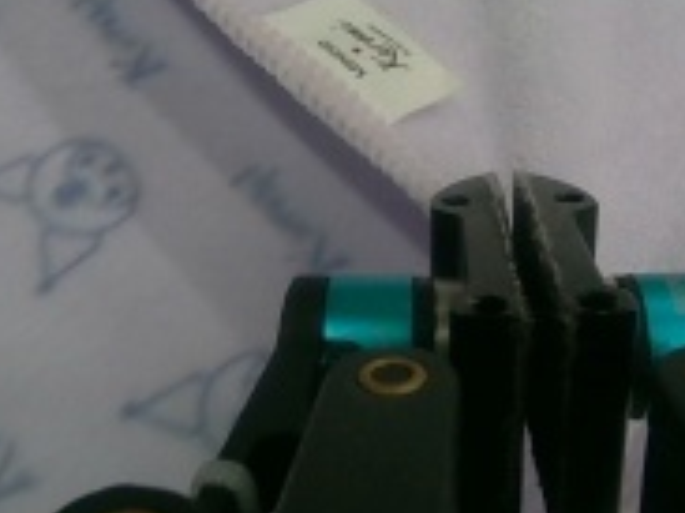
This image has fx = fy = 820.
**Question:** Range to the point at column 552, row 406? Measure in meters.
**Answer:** It's roughly 0.081 meters from the lens.

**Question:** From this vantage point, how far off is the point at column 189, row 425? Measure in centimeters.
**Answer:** The depth is 13.0 centimeters.

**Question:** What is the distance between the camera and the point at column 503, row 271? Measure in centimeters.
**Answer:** Its depth is about 8.3 centimeters.

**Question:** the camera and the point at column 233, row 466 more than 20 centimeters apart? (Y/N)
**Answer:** N.

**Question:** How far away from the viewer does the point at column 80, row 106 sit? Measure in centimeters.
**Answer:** About 15.8 centimeters.

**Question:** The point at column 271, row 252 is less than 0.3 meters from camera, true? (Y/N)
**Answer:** Y.

